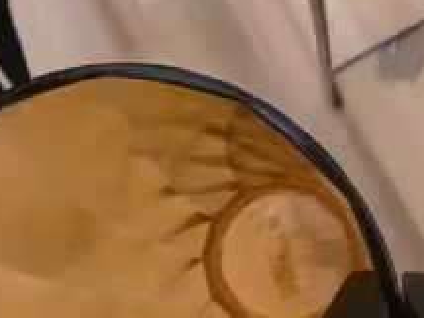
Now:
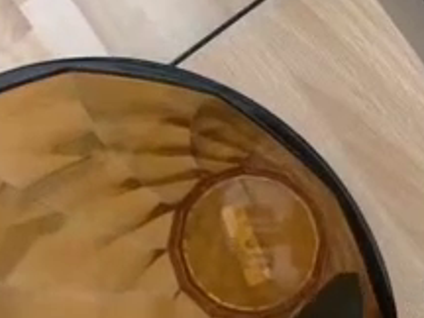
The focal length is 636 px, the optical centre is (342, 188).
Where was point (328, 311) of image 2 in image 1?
on the gripper
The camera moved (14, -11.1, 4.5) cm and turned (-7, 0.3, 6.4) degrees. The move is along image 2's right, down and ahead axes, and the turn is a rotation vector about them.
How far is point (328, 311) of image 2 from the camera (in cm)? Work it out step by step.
In image 1: it moves with the camera, so can't triangulate
Depth ≈ 8.8 cm
